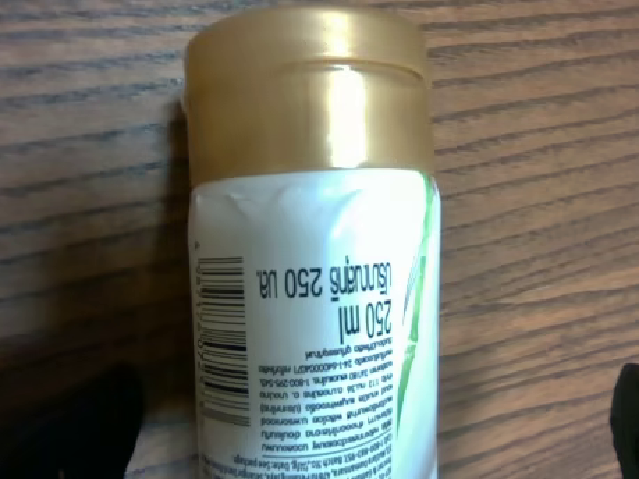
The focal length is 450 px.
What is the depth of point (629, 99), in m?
0.168
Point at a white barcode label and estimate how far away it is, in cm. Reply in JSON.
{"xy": [223, 379], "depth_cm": 7.2}
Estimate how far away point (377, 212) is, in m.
0.073
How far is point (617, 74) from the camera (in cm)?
16.6
